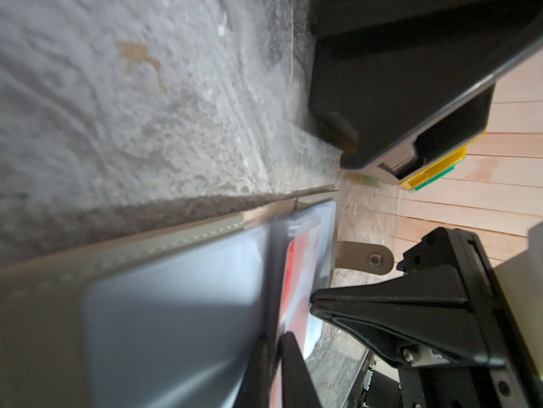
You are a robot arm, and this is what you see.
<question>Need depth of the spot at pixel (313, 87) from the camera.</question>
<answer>Approx. 0.114m.</answer>
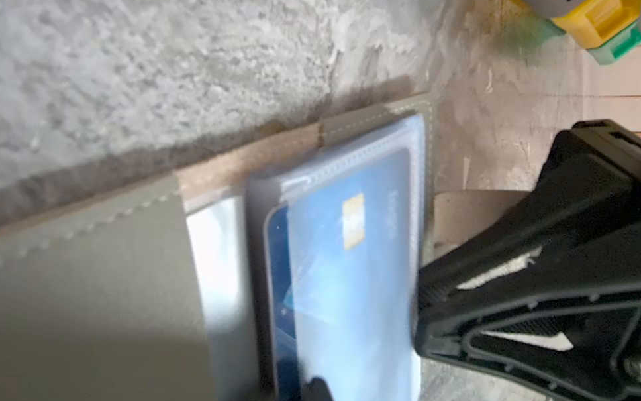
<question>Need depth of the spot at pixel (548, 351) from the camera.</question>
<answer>Approx. 0.152m.</answer>
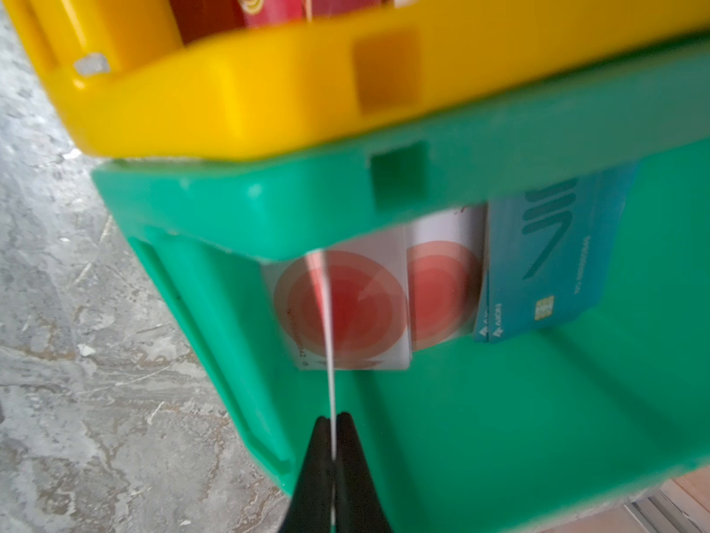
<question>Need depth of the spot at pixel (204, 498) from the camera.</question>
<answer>Approx. 0.182m.</answer>
